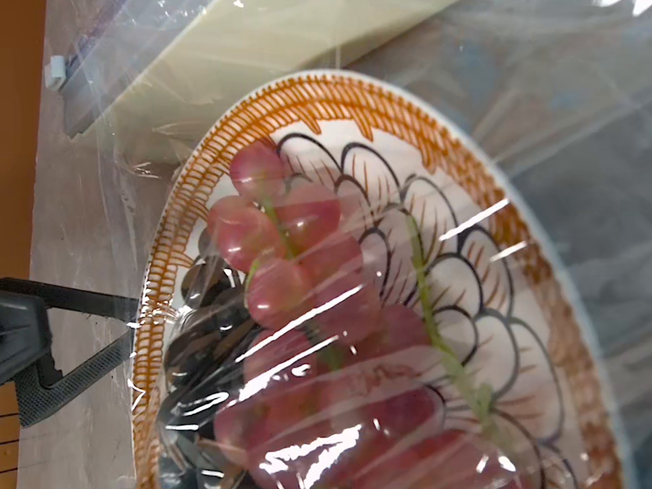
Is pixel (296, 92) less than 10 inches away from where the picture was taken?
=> Yes.
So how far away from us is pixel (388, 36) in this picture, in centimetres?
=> Approximately 15.7 centimetres.
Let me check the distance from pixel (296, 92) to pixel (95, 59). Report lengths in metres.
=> Approximately 0.115 metres.
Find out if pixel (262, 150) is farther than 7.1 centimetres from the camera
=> Yes.
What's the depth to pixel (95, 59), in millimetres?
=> Approximately 203 millimetres.
